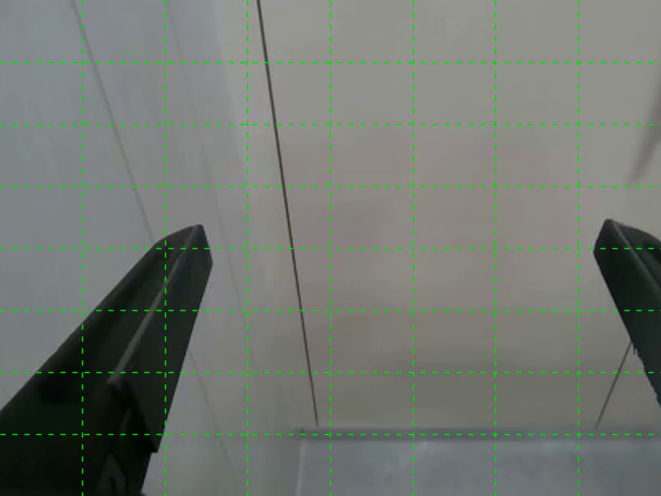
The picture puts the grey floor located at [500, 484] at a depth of 0.723 m.
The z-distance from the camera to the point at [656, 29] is 0.385 m.
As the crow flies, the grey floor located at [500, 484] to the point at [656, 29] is 0.610 m.
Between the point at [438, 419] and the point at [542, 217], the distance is 0.355 m.
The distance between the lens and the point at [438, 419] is 0.717 m.
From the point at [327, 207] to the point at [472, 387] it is 0.336 m.
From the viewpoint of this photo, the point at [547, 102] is 0.423 m away.
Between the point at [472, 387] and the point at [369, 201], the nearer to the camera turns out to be the point at [369, 201].
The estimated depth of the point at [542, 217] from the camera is 0.491 m.
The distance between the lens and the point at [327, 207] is 0.493 m.
